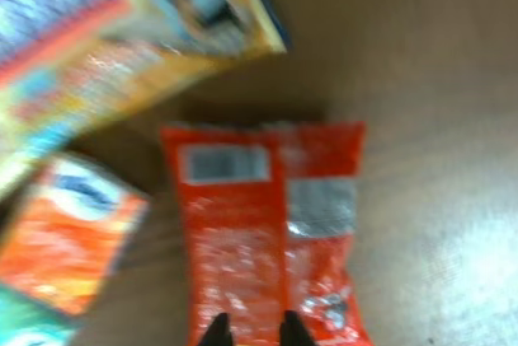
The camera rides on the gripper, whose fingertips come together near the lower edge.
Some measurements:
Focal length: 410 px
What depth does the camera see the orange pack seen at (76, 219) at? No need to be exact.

22cm

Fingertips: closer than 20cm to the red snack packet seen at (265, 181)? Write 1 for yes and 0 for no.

1

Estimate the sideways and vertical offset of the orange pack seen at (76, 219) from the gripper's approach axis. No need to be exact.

10cm to the left, 4cm down

